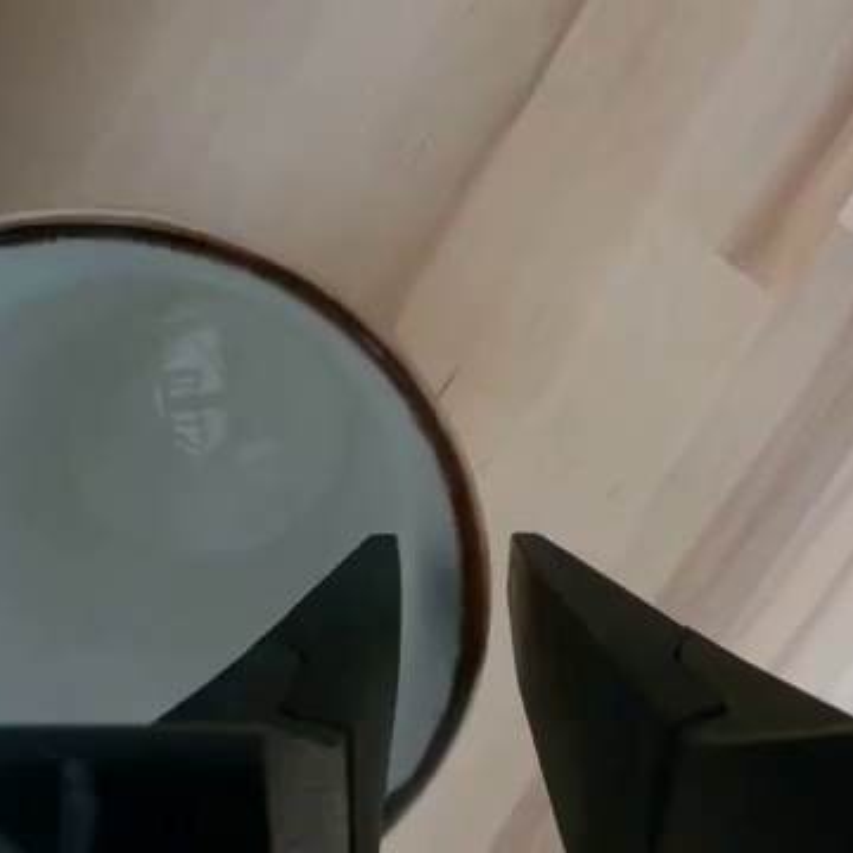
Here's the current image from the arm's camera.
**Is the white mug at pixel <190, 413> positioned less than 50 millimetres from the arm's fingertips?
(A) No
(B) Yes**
A

